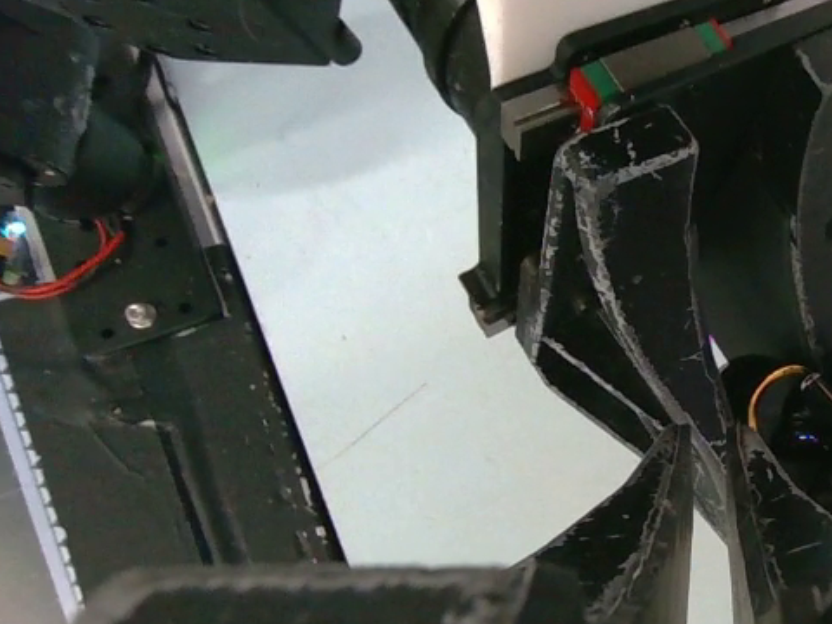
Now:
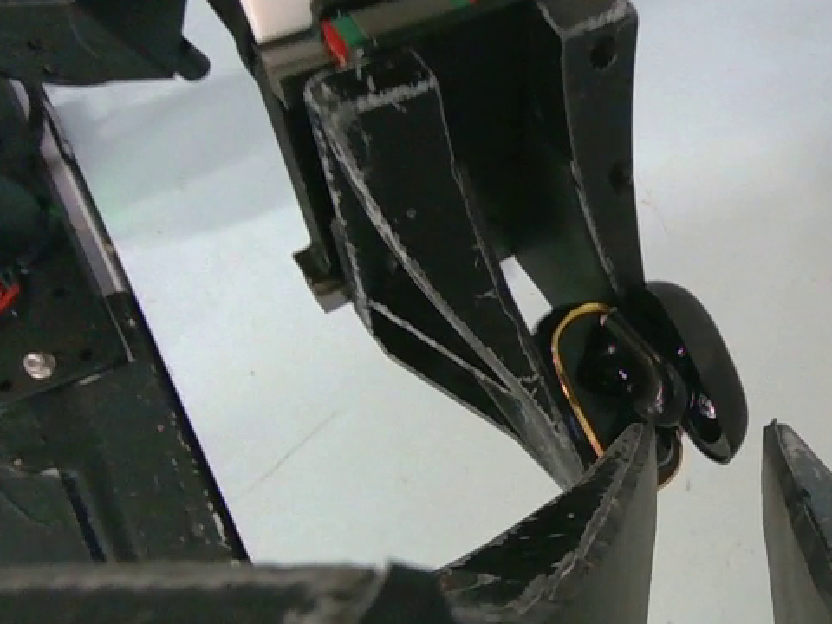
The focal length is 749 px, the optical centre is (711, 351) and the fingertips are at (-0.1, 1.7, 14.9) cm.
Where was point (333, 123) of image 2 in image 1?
[588, 195]
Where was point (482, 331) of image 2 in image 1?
[682, 394]
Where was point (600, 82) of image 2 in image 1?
out of view
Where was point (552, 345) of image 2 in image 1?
[748, 409]
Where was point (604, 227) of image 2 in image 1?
[811, 283]
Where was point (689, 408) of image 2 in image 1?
out of view
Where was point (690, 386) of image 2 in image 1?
out of view
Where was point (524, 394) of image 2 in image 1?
[710, 455]
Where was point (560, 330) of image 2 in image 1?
[758, 393]
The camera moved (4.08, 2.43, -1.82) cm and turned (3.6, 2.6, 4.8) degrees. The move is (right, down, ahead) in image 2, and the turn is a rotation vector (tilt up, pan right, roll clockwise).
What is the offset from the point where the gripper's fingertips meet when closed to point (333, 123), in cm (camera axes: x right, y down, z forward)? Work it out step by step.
Same point in image 1: (588, 195)
Lens distortion: small
Without the rotation = (588, 195) rotated by (-3.6, -2.6, -4.8) degrees = (544, 255)
Disparity in x = 544 − 333 = 211 px
Pixels from centre = 544 − 711 = -167 px
Depth = (focal length × move right − pixels from centre × move ahead) / disparity = (749 × 4.08 − (-167) × (-1.82)) / 211 = (3055.92 − 303.94) / 211 = 2751.98 / 211 = 13.0 cm
Right of the camera = (x − centre x) × depth / focal length = (333 − 711) × 13.0 / 749 = -6.6 cm
Down from the camera = (y − centre y) × depth / focal length = (123 − 351) × 13.0 / 749 = -4.0 cm
From the fingertips = (right, down, depth) − fingertips = (-6.6, -4.0, 13.0) − (-0.1, 1.7, 14.9) = (-6.5, -5.7, -1.9) cm
Between the fingers? no
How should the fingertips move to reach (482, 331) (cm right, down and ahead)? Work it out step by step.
Same point in image 1: (682, 394)
Lens distortion: small
Without the rotation = (682, 394) rotated by (-3.6, -2.6, -4.8) degrees = (653, 445)
Disparity in x = 653 − 482 = 171 px
Pixels from centre = 653 − 711 = -58 px
Depth = (focal length × move right − pixels from centre × move ahead) / disparity = (749 × 4.08 − (-58) × (-1.82)) / 171 = (3055.92 − 105.56) / 171 = 2950.36 / 171 = 17.3 cm
Right of the camera = (x − centre x) × depth / focal length = (482 − 711) × 17.3 / 749 = -5.3 cm
Down from the camera = (y − centre y) × depth / focal length = (331 − 351) × 17.3 / 749 = -0.5 cm
From the fingertips = (right, down, depth) − fingertips = (-5.3, -0.5, 17.3) − (-0.1, 1.7, 14.9) = (-5.2, -2.2, 2.4) cm
Between the fingers? no
